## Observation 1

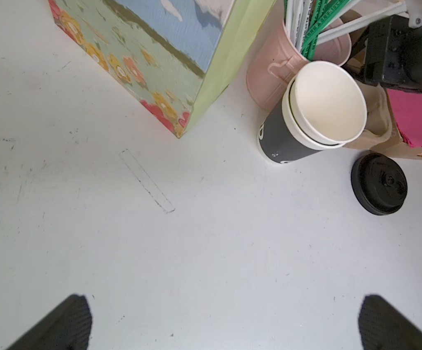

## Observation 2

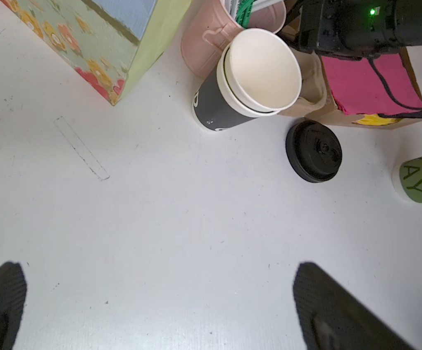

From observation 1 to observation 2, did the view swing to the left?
No.
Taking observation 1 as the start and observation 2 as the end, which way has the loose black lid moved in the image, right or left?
Left.
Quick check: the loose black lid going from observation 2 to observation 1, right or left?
Right.
